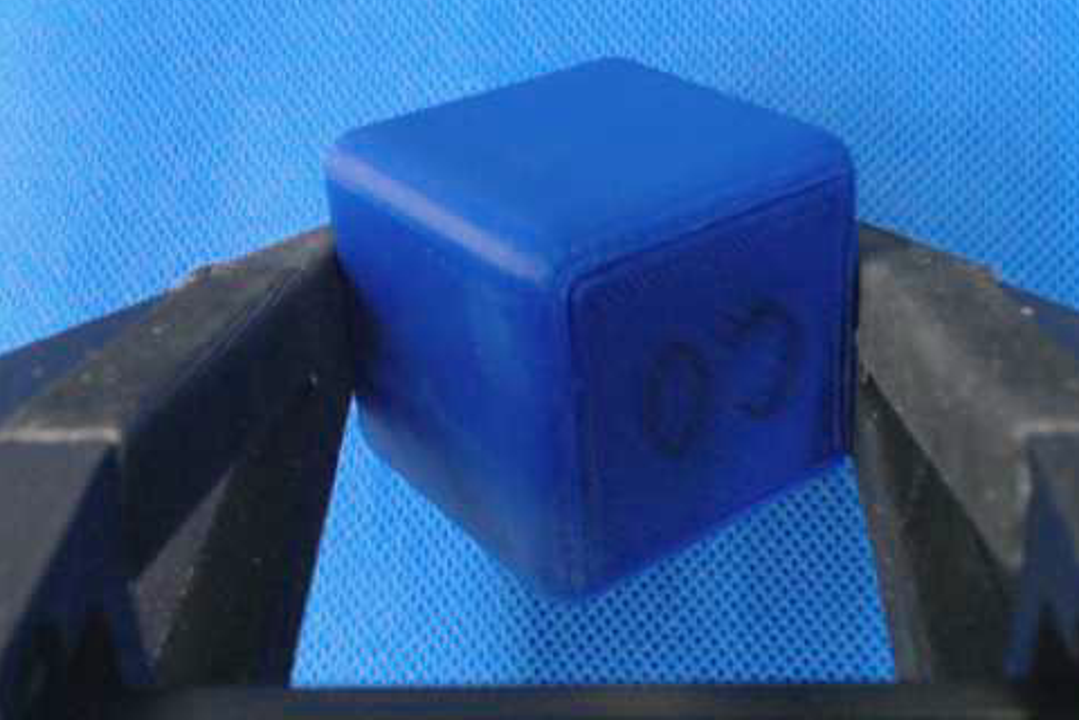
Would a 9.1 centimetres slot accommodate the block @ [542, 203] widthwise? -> yes
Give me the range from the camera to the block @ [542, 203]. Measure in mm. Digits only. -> 126
